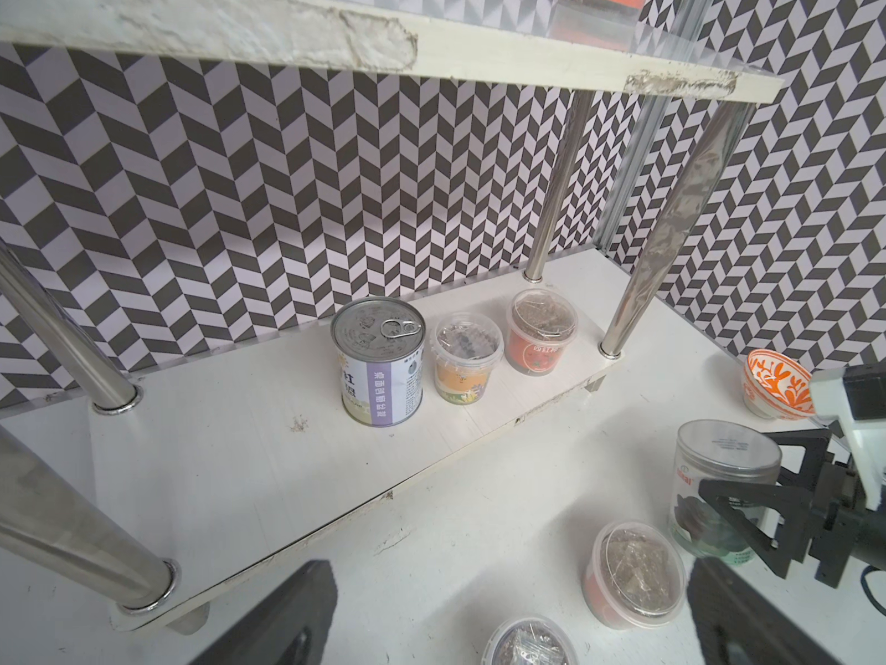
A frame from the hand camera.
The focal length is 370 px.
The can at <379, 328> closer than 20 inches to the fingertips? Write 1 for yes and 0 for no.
1
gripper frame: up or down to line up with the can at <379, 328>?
down
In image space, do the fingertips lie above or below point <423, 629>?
above
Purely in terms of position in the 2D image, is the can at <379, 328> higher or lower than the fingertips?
higher
